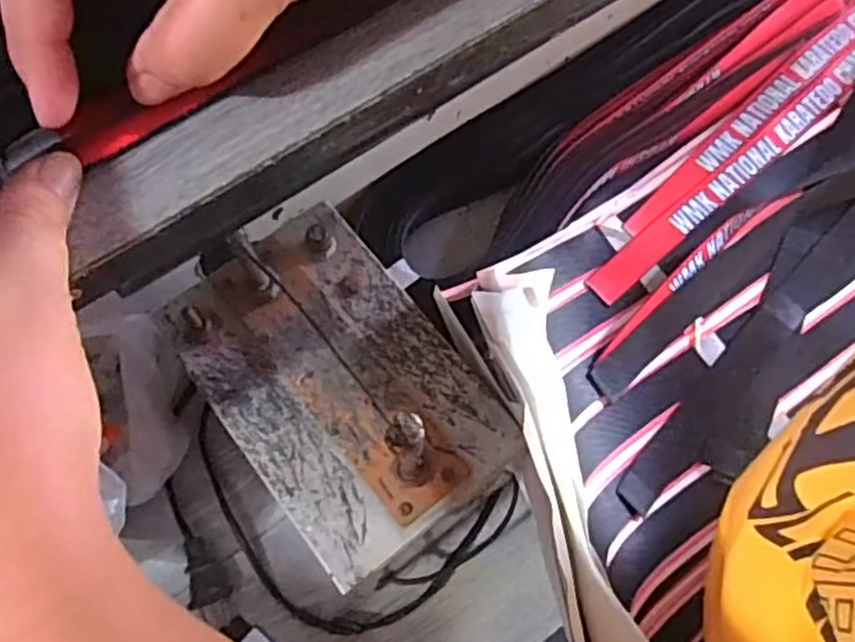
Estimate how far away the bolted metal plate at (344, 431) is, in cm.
37.3
